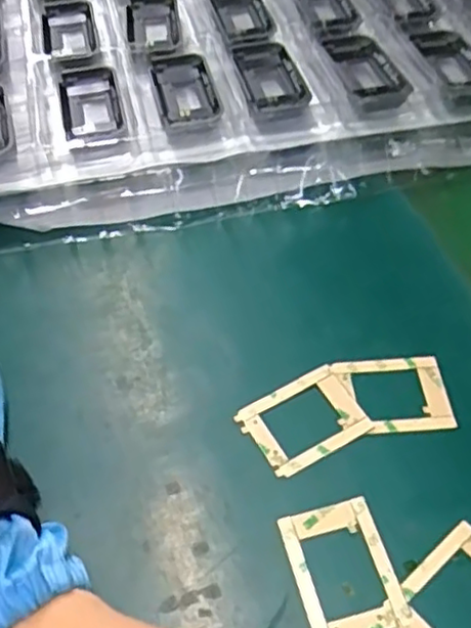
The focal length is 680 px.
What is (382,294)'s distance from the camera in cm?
37.8

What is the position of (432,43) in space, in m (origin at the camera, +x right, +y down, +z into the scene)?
(0.134, -0.185, 0.462)

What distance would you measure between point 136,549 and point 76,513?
33 millimetres

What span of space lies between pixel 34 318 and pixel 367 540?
0.681 ft

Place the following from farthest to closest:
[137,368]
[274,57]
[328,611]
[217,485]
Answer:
[274,57], [137,368], [217,485], [328,611]

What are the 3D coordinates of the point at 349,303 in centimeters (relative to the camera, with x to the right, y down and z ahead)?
(6.1, -0.6, 37.2)

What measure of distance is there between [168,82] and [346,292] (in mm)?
180

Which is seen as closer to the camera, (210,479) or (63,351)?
(210,479)

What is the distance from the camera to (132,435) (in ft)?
1.08

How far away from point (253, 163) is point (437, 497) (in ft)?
0.69

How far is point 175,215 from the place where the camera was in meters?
0.41

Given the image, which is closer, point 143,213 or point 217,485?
point 217,485

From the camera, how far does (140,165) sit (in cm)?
39.7

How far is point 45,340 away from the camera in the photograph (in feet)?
1.20

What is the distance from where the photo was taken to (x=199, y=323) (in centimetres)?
36.4

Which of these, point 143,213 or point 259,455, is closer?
point 259,455

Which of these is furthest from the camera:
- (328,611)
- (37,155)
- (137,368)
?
(37,155)

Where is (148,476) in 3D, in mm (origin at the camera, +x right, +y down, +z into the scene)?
(-40, 74, 316)

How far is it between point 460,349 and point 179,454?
15.2cm

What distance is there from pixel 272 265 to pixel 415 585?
18.0 cm

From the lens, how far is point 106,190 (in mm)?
401

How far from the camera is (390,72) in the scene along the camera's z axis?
0.43m

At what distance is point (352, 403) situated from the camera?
337mm
